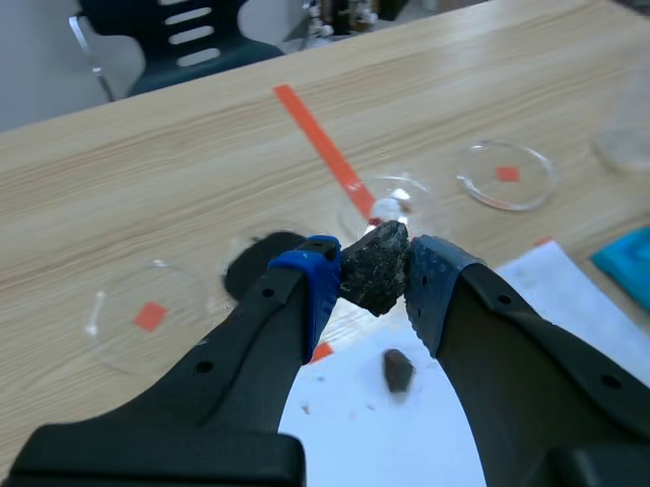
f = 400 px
Prompt: is the camera less than 40 cm away from the smaller stone at pixel (x=397, y=368)
Return a boolean.
Response: true

Prompt: Which is at less depth: the surface at (x=122, y=216) or the dark rock at pixel (x=374, y=267)?
Response: The nearer one is the dark rock at pixel (x=374, y=267).

Prompt: How far from the dark rock at pixel (x=374, y=267) is the smaller stone at pixel (x=397, y=368)?
Response: Somewhere around 13.4 cm.

Prompt: Find the depth of the surface at (x=466, y=41).
Response: Estimated at 52.8 cm.

Prompt: Straight-line distance, the surface at (x=466, y=41) to the surface at (x=234, y=232)?
Response: Around 41.7 cm, point to point.

Prompt: Distance, the surface at (x=342, y=129) to the surface at (x=122, y=216)?
Response: Just about 23.4 cm.

Prompt: What's the camera depth reading for the surface at (x=236, y=356)?
Response: Roughly 8.0 cm from the viewpoint.

Prompt: How much larger is the depth of the surface at (x=211, y=98) than that of the surface at (x=234, y=232)?
Response: The surface at (x=211, y=98) is 11.2 cm farther back.

